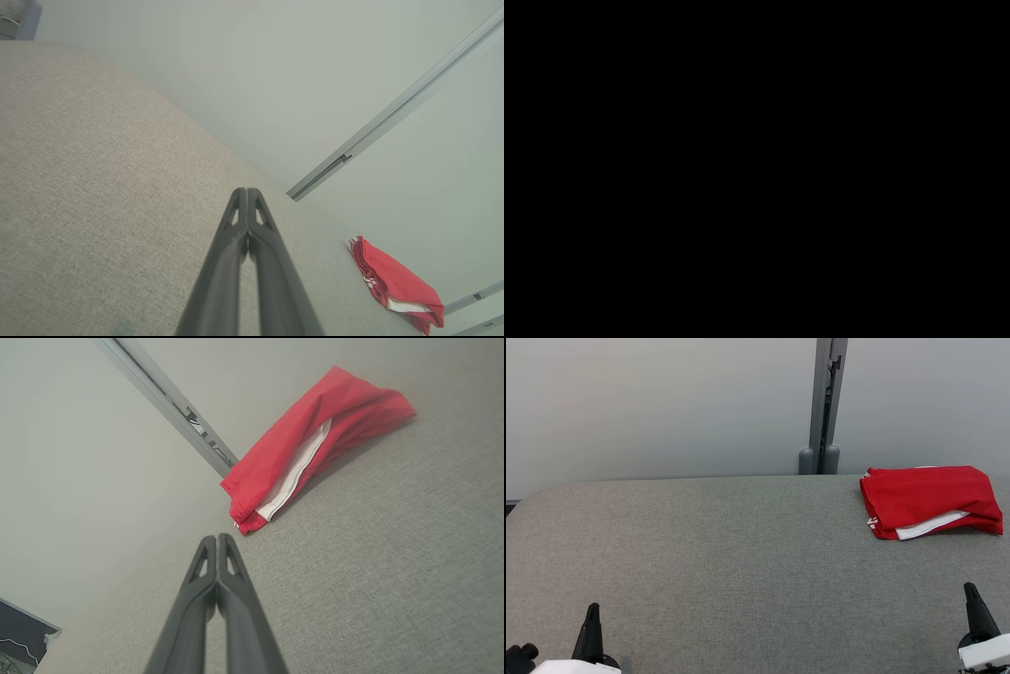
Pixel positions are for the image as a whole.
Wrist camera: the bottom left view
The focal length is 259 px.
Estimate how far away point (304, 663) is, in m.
0.176
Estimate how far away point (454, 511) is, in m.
0.167
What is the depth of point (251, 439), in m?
0.702
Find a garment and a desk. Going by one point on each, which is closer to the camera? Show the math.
Garment: at (308, 446), depth ≈ 28.8 cm
Desk: at (312, 603), depth ≈ 20.0 cm
Comparison: 20.0 < 28.8
Answer: desk
